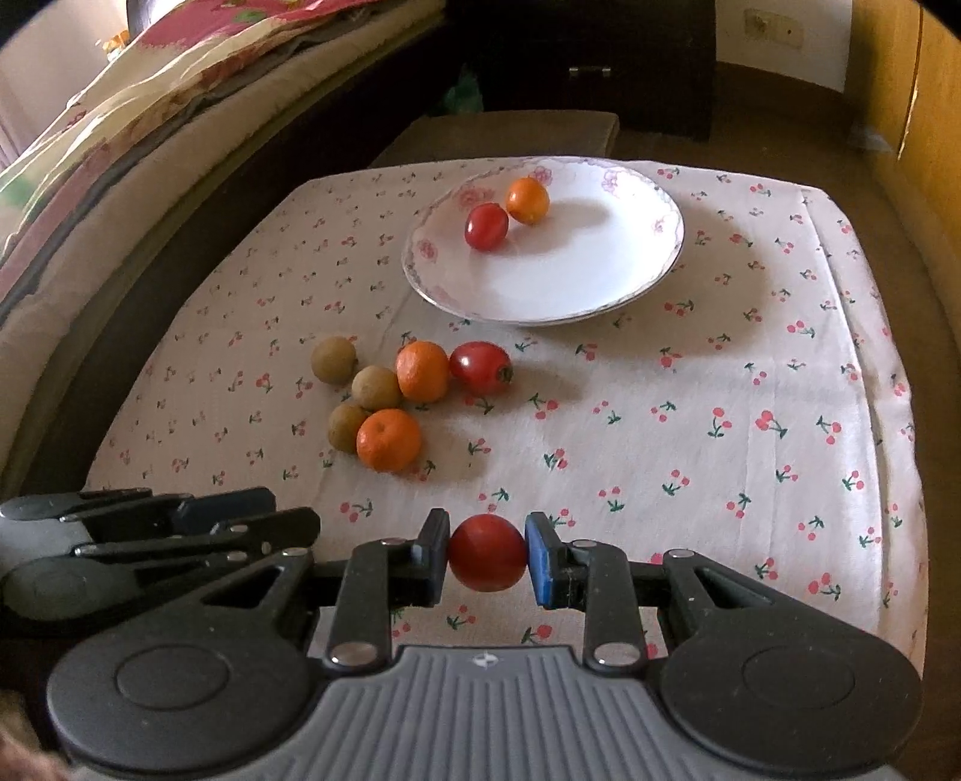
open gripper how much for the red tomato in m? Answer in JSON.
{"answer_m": 0.030}
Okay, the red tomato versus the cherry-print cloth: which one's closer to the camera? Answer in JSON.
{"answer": "cherry-print cloth"}
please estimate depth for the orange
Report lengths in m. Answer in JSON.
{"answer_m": 0.294}
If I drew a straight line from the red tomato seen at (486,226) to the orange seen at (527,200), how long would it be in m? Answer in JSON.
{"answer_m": 0.037}
